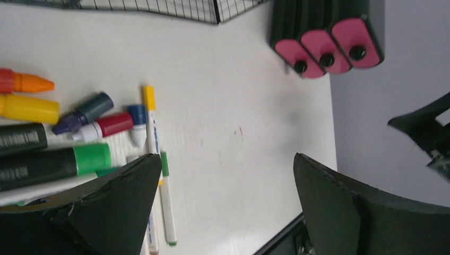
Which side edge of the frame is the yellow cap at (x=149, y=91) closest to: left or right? left
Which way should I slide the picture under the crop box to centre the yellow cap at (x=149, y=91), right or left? right
